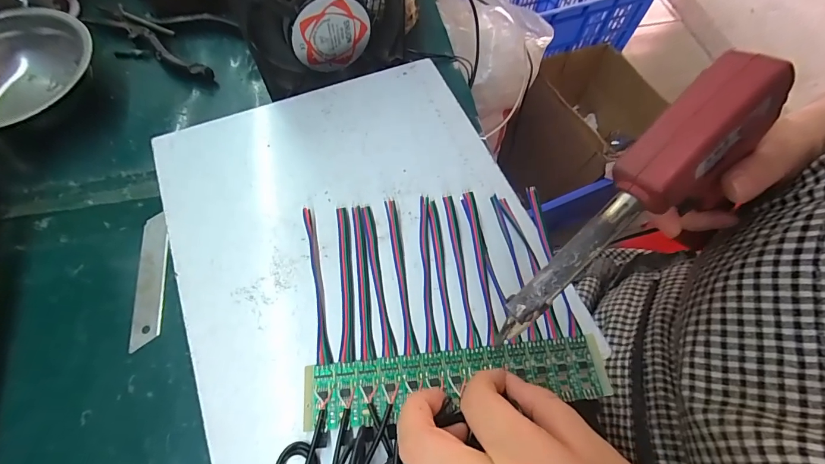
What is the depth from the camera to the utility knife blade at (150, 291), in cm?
26.3
